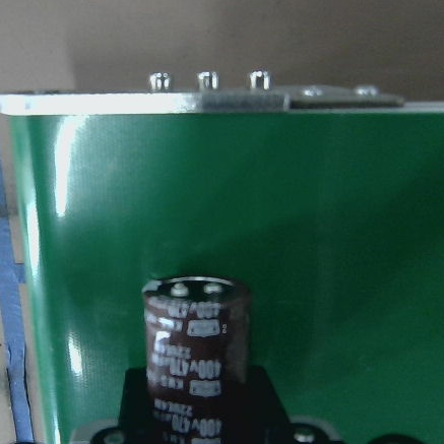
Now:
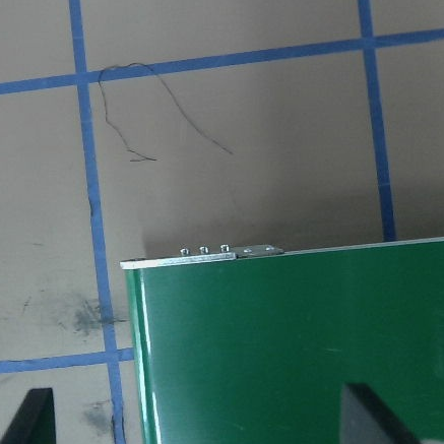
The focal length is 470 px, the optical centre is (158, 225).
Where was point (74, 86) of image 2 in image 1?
out of view
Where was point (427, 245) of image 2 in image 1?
out of view
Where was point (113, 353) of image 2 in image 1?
[8, 268]
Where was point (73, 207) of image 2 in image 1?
out of view
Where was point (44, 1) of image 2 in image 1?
out of view
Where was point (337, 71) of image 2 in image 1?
out of view
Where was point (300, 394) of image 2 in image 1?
[363, 397]
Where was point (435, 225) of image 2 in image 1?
out of view
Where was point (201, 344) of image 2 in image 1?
hidden
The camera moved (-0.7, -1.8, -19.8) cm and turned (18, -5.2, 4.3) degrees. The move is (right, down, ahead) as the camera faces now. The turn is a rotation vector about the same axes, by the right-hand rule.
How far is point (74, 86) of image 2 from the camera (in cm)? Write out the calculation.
In image 1: out of view, so can't triangulate
Estimated depth ≈ 40.7 cm
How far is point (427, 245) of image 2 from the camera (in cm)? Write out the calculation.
In image 1: out of view, so can't triangulate
Estimated depth ≈ 32.6 cm
